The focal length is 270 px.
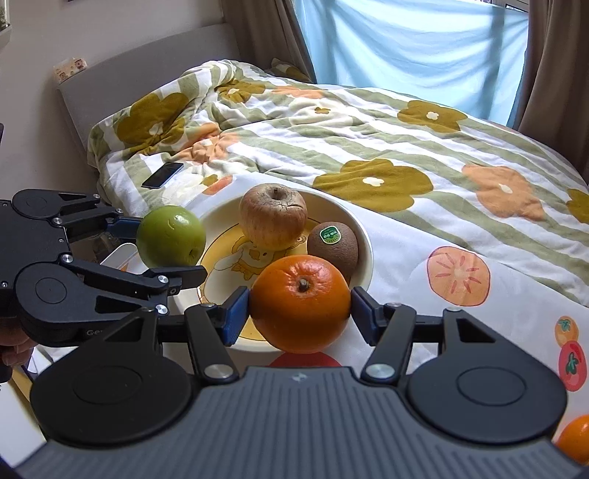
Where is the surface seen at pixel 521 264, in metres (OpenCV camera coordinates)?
(0.493, 0.084, 0.453)

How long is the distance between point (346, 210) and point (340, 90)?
3.356ft

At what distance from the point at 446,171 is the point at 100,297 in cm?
80.4

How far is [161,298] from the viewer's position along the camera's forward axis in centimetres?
14.1

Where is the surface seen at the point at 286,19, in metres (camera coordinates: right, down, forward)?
(-0.060, -1.194, 1.253)

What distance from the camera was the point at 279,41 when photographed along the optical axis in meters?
1.415

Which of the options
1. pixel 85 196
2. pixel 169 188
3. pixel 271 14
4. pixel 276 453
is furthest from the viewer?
pixel 271 14

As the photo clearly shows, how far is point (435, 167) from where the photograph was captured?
0.704 meters

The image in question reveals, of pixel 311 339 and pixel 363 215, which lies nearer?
pixel 311 339

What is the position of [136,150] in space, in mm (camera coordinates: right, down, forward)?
(-583, -274, 843)

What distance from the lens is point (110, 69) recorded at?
0.837 m

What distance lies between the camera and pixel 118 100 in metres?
0.917

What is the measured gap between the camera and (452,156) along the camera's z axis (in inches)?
29.43

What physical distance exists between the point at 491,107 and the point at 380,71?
2.135 feet

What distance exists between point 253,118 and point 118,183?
0.568 metres

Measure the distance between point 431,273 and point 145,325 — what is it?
0.275 metres

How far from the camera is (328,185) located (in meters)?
0.689

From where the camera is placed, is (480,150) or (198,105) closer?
(480,150)

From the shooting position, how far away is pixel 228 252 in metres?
0.303

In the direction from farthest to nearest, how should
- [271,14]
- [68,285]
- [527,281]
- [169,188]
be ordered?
[271,14], [169,188], [527,281], [68,285]

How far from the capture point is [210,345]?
0.227ft

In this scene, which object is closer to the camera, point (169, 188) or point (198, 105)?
point (169, 188)

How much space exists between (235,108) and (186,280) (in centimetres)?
100.4
